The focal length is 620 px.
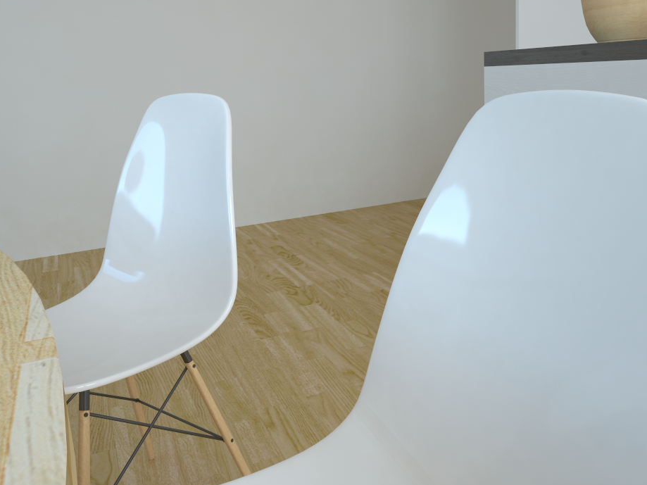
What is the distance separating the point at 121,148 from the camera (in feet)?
11.5

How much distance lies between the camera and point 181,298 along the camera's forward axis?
129 cm

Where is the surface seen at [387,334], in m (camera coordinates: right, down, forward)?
(0.08, 0.11, 0.76)

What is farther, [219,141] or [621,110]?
[219,141]

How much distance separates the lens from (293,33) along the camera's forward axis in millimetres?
3740

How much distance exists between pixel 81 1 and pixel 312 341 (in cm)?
231

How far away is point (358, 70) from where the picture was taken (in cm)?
396

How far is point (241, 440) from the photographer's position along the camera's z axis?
1662mm

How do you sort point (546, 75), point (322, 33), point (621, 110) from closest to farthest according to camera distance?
point (621, 110), point (546, 75), point (322, 33)

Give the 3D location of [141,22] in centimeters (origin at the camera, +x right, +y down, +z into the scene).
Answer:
(-102, -123, 340)

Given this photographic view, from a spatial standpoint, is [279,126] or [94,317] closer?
[94,317]

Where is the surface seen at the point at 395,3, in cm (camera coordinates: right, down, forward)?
(47, -155, 395)

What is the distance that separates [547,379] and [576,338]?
2.1 inches

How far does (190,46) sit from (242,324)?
1.89m

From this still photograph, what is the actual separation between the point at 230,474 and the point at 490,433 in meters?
1.05

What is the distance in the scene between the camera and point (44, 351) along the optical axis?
1.65 ft

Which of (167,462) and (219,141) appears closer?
(219,141)

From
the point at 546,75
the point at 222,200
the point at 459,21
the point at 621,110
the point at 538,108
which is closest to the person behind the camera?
the point at 621,110

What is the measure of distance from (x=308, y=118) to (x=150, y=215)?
266cm

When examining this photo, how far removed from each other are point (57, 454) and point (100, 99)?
3.37 meters

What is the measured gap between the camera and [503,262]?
62 centimetres

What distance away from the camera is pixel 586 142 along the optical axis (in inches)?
20.7

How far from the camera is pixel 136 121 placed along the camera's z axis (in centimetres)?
351
